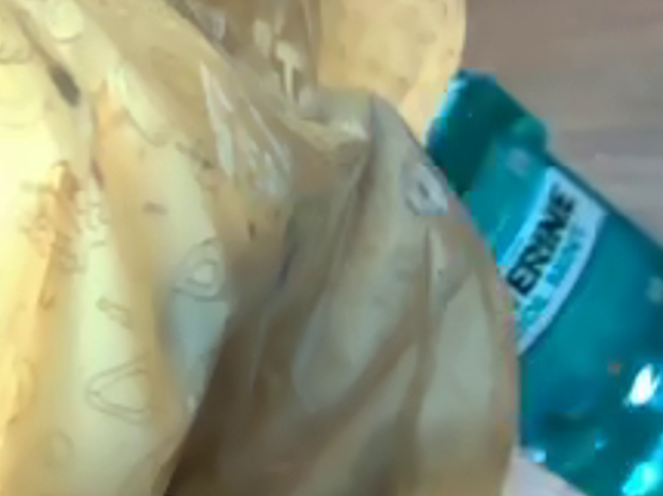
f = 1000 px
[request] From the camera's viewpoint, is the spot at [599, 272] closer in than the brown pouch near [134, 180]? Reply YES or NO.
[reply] NO
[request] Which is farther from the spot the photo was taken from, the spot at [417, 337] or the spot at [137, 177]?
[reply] the spot at [417, 337]
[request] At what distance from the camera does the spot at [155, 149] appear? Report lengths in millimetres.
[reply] approximately 93 mm
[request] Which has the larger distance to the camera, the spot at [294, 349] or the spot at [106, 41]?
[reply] the spot at [294, 349]
